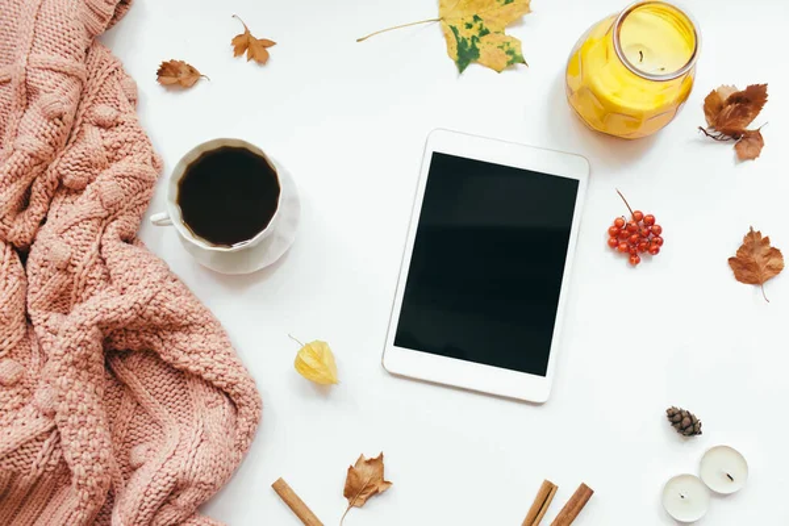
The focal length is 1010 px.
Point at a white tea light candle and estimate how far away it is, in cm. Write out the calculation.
Position in the image: (723, 470)
Opposite edges: (708, 451), (741, 488)
Span in pixels = √((741 − 708)² + (488 − 451)²) = 50 px
Physical span ≈ 3.9 cm
Distance from the camera = focal length × physical span ÷ span in pixels = 1010 × 3.9 ÷ 50 = 78.8 cm
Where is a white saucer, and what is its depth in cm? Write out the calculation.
Position in the image: (266, 246)
Opposite edges: (216, 271), (300, 204)
Span in pixels = √((300 − 216)² + (271 − 204)²) = 107 px
Physical span ≈ 8.4 cm
Distance from the camera = focal length × physical span ÷ span in pixels = 1010 × 8.4 ÷ 107 = 79.3 cm
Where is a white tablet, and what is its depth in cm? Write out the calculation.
Position in the image: (488, 267)
Opposite edges: (467, 388), (509, 143)
Span in pixels = √((509 − 467)² + (388 − 143)²) = 249 px
Physical span ≈ 20.0 cm
Distance from the camera = focal length × physical span ÷ span in pixels = 1010 × 20.0 ÷ 249 = 81.1 cm
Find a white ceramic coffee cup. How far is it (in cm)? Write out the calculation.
Position in the image: (176, 211)
Opposite edges: (150, 220), (278, 172)
Span in pixels = √((278 − 150)² + (220 − 172)²) = 137 px
Physical span ≈ 10.2 cm
Distance from the camera = focal length × physical span ÷ span in pixels = 1010 × 10.2 ÷ 137 = 75.2 cm
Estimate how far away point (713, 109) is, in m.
0.815
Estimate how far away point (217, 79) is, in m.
0.827
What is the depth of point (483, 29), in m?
0.821
